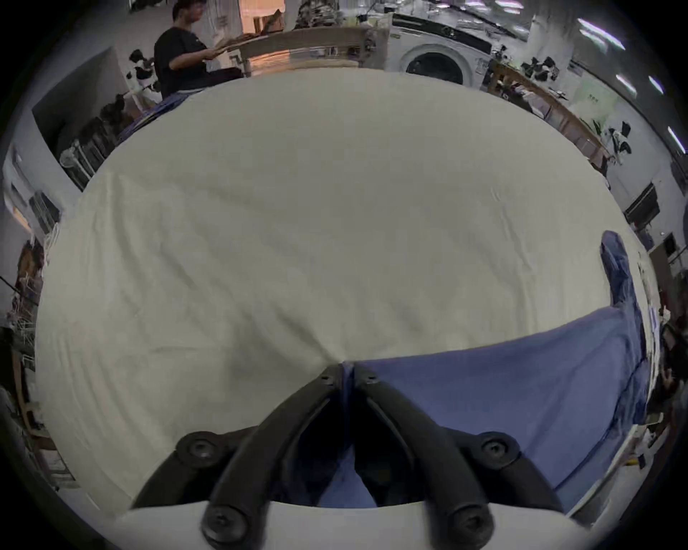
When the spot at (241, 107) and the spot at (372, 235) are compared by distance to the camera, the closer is the spot at (372, 235).
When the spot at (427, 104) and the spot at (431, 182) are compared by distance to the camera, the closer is the spot at (431, 182).
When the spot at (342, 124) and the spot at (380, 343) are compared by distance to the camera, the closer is the spot at (380, 343).
